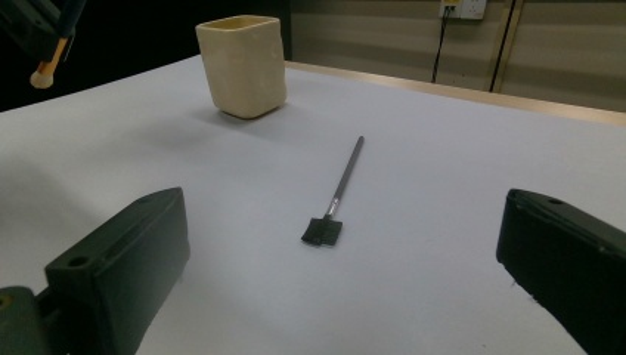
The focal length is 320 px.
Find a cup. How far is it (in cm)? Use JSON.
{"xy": [239, 42], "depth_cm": 35.6}
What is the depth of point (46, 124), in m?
0.448
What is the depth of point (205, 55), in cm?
39.1
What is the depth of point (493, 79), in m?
1.335
